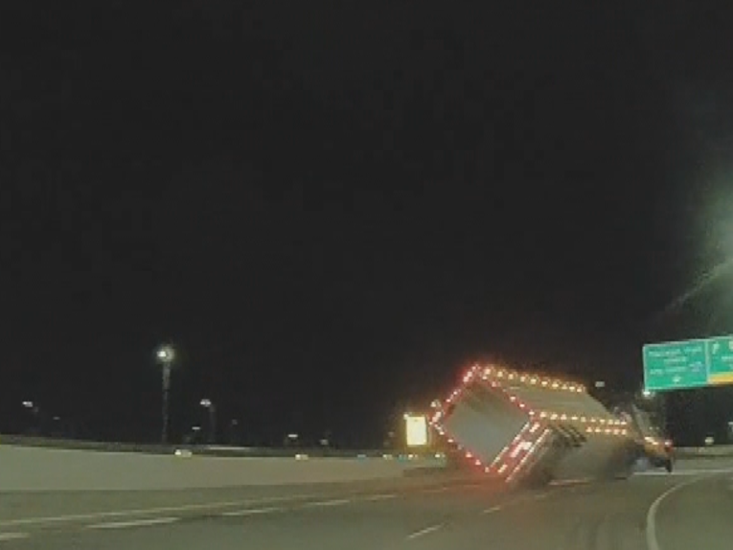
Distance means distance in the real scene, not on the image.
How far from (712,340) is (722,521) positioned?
1585 inches

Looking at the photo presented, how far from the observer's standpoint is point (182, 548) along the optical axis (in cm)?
1687

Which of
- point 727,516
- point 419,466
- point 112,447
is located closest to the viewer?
point 727,516

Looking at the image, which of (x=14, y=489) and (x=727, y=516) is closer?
(x=14, y=489)

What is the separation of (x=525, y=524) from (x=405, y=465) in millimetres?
26041

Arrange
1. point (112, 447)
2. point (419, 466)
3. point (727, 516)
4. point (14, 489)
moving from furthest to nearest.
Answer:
point (419, 466)
point (112, 447)
point (727, 516)
point (14, 489)

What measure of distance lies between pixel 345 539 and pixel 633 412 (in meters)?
37.1

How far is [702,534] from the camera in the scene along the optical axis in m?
21.6

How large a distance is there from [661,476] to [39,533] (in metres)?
45.4

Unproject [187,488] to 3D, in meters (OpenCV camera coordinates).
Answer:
(-4.26, 5.07, 30.90)

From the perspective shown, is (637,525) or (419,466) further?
(419,466)

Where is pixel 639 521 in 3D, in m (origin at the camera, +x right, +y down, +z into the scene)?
(5.27, 4.76, 24.83)

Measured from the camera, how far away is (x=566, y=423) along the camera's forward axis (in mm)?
43014

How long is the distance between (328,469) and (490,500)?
1102 cm

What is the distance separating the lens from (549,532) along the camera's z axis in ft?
70.3

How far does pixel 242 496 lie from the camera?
31771 mm

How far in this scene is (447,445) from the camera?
41224 millimetres

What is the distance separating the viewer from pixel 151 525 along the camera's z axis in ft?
70.0

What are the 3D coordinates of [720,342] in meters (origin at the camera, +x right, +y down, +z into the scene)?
(17.51, 3.35, 63.59)

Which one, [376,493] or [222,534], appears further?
[376,493]

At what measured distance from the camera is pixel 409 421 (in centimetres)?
5750

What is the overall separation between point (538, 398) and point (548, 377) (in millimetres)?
4216

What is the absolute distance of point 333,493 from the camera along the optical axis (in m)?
35.7
